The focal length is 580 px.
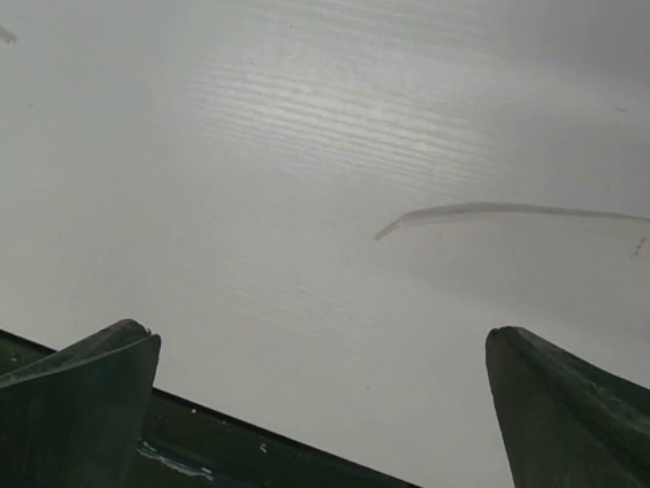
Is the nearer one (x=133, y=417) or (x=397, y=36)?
(x=133, y=417)

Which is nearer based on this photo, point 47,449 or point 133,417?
point 47,449

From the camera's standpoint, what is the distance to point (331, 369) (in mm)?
365

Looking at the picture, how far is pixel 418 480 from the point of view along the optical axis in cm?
38.6

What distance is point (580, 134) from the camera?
0.258m

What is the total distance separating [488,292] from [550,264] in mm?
35

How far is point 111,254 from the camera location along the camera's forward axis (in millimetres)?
380

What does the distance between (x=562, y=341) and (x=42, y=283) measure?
0.348 metres

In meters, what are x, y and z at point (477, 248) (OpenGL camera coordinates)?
(0.079, -0.003, -0.298)

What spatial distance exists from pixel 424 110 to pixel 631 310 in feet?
0.475

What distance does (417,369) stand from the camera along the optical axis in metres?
0.345

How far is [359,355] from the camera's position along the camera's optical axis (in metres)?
0.354

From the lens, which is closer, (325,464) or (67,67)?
(67,67)

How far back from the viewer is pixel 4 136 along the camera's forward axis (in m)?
0.364

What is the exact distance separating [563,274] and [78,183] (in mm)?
288

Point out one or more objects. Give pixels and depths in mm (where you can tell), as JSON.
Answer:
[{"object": "white table", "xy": [302, 111], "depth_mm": 295}, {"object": "trailing lace", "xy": [568, 215]}]

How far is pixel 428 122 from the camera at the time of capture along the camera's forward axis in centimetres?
27.8

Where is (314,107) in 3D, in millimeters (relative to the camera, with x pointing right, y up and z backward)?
(-5, 68, -293)
